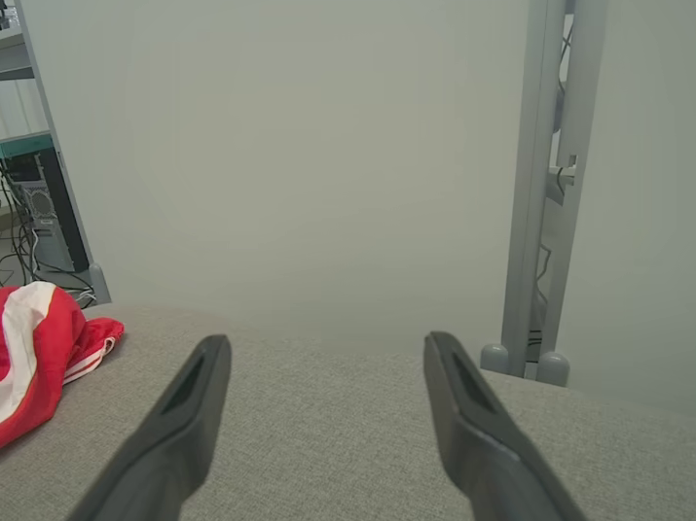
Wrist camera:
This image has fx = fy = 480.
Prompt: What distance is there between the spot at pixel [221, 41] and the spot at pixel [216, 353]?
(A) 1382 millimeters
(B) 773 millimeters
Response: B

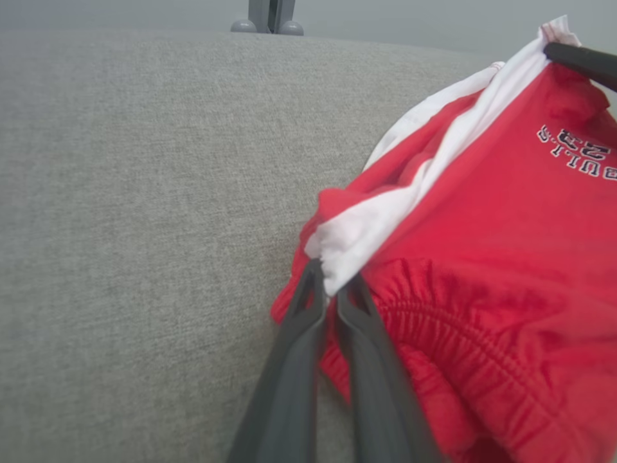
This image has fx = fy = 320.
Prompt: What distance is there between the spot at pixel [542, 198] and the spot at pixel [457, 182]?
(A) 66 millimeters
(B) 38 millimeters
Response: A

